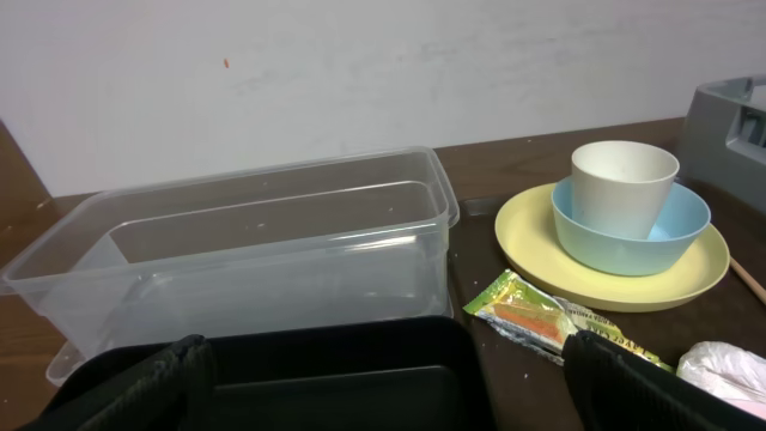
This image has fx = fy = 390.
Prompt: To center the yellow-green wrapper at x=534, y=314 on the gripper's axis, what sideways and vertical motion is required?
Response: 113 mm to the right; 124 mm down.

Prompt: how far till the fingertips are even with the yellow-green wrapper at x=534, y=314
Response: 161 mm.

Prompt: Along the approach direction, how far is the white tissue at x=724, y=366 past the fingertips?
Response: 89 mm.

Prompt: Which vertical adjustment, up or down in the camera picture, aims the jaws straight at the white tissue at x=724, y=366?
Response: Down.

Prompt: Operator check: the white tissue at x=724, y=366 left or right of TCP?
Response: Right.

